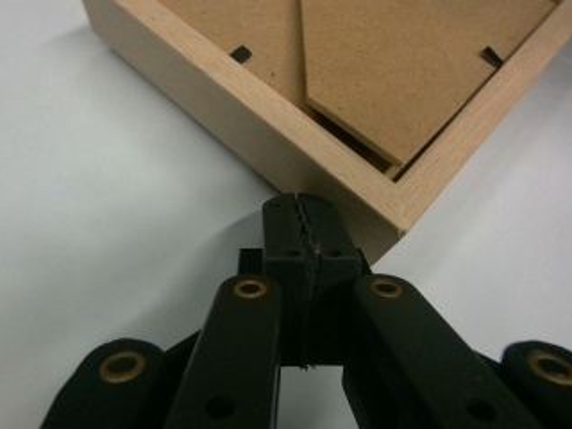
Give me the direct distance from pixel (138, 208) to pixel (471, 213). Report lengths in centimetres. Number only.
10.4

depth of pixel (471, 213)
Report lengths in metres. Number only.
0.128

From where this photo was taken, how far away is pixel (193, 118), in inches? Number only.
5.1

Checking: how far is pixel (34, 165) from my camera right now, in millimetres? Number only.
113

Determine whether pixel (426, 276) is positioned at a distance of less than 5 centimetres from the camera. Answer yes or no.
no

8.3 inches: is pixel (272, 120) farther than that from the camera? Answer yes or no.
no

